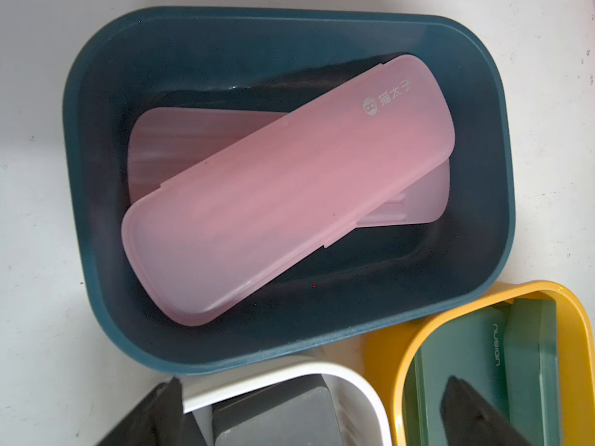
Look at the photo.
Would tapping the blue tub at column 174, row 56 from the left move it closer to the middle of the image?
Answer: Yes.
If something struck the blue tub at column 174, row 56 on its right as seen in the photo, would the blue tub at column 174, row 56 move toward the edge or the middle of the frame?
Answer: The edge.
